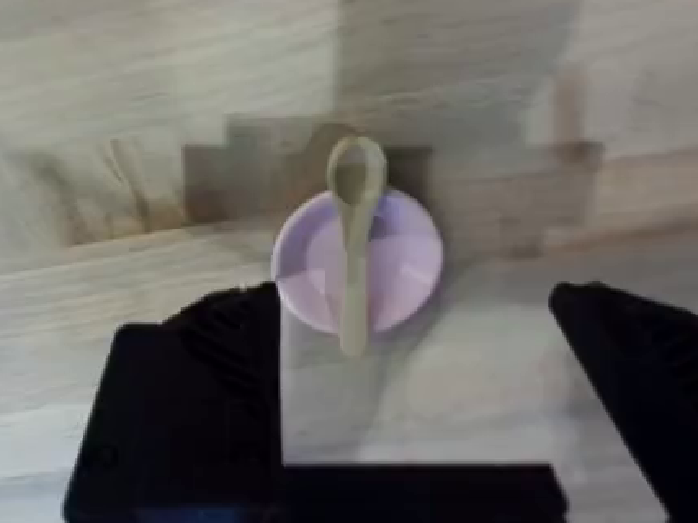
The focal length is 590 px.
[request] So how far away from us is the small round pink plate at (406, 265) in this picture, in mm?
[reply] 285 mm, roughly.
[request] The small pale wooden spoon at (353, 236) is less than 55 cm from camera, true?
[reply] yes
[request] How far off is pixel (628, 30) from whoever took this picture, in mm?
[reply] It's roughly 253 mm from the lens.
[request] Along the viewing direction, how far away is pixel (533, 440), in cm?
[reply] I'd estimate 36.4 cm.
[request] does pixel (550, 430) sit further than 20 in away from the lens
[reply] no
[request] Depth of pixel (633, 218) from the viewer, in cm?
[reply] Its depth is about 29.8 cm.
